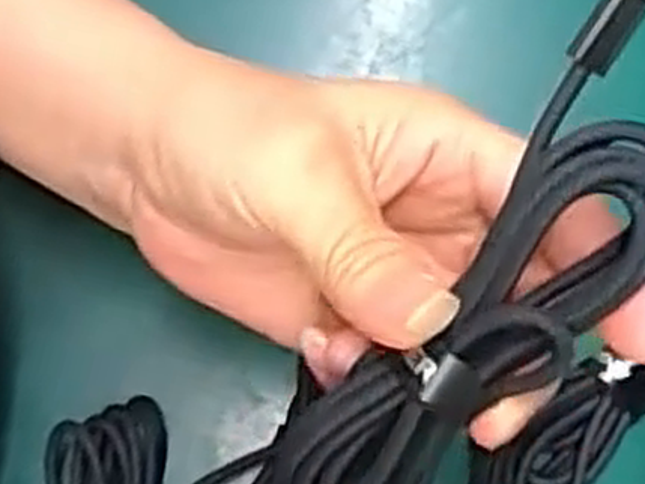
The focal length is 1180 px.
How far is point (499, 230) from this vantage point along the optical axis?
24.1 cm

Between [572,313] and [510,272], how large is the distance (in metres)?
0.01

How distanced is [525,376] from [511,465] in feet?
0.47

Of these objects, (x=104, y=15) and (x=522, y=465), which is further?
(x=522, y=465)

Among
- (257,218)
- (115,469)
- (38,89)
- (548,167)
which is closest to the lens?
(548,167)

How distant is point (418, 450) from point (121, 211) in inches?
4.17

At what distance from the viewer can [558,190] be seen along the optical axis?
0.24m

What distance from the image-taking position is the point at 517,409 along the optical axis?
250 mm

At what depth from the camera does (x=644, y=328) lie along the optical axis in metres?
0.25

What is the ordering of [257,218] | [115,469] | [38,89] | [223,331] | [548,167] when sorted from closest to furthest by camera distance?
[548,167], [257,218], [38,89], [115,469], [223,331]

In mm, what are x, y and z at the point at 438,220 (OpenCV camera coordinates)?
(28, -5, 279)

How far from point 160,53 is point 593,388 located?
18.2 centimetres

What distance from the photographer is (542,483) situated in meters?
0.38

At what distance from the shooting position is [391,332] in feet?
0.81

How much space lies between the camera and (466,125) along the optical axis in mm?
272

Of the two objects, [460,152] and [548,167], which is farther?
[460,152]

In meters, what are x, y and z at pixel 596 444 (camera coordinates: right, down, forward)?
(0.090, 0.067, 0.387)

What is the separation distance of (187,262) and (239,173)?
0.04 metres

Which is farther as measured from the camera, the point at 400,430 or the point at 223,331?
the point at 223,331

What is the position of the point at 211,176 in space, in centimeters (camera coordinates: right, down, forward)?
(-2.5, -1.5, 26.9)

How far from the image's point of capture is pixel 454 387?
24.7 centimetres

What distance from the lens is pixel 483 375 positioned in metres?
0.25

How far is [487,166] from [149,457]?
0.17 m
